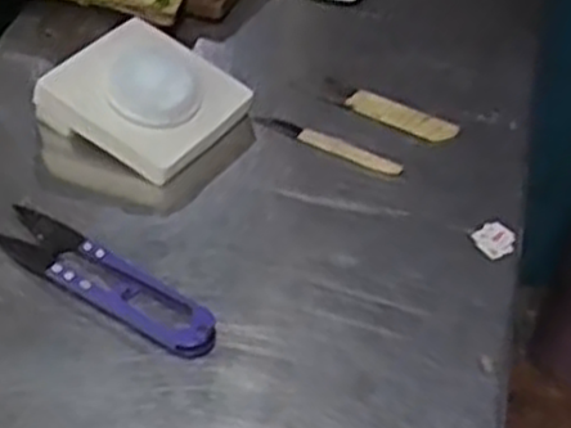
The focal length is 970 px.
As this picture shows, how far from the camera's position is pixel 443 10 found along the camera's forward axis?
60.4cm

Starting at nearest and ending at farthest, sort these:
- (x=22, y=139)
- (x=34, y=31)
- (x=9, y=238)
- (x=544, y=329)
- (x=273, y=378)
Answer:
(x=273, y=378)
(x=9, y=238)
(x=22, y=139)
(x=34, y=31)
(x=544, y=329)

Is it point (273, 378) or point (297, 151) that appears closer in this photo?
point (273, 378)

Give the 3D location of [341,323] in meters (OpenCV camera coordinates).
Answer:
(0.024, 0.047, 0.417)

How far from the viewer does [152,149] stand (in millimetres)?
462

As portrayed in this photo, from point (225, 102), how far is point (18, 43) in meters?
0.136

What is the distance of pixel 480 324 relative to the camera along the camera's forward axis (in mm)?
421

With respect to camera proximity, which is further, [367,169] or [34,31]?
[34,31]

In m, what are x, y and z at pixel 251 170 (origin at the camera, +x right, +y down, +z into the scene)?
(-0.017, -0.021, 0.477)

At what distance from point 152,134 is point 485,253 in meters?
0.168

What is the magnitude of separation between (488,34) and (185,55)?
0.184m

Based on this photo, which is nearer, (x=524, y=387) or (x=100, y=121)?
(x=100, y=121)

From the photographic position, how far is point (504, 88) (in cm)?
55.1

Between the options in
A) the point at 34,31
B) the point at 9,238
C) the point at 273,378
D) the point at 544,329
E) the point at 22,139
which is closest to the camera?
the point at 273,378

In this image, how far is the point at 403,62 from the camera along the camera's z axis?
561 millimetres

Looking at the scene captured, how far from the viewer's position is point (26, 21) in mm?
557

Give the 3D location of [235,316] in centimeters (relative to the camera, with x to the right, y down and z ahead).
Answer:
(-2.1, 4.4, 41.2)

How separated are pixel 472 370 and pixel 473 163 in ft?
0.433

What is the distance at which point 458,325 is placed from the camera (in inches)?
16.55

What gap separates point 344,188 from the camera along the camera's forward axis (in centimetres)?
47.9

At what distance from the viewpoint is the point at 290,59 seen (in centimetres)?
55.0

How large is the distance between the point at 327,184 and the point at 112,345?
0.470ft

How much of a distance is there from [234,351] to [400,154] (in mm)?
156
